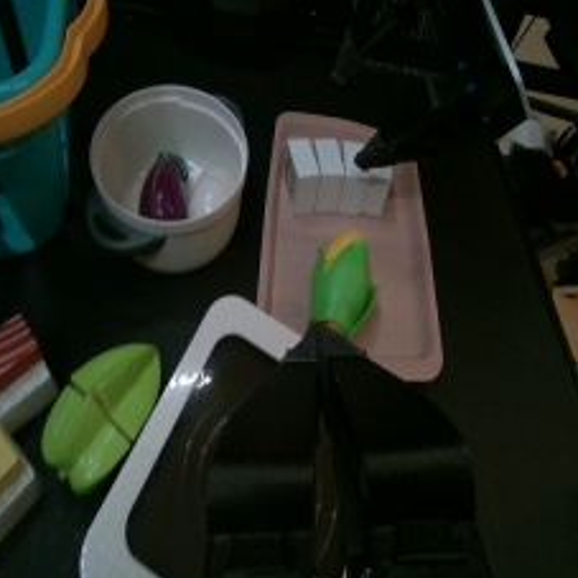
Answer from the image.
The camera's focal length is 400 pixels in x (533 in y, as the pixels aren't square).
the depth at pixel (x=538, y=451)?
31.5 cm
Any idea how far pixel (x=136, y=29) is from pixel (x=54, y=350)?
30.8 cm
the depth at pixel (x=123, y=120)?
32.5 cm
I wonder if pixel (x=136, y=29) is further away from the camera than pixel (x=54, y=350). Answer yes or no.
yes
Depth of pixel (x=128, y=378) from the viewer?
25.8 cm
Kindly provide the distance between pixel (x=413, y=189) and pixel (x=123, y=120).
28.3 cm
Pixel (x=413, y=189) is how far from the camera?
41.8 cm
